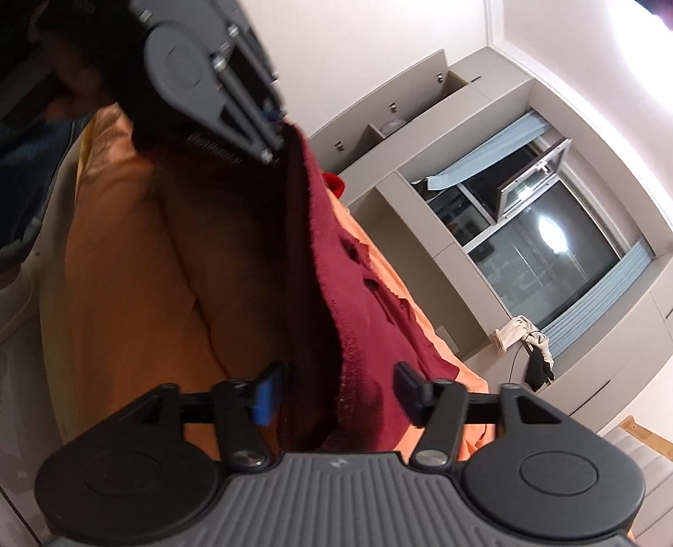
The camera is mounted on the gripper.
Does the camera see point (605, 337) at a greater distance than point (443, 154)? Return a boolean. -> false
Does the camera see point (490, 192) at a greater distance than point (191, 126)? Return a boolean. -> true
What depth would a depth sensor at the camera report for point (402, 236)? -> about 2.54 metres
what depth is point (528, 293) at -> about 2.44 metres
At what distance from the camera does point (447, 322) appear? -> about 2.36 metres
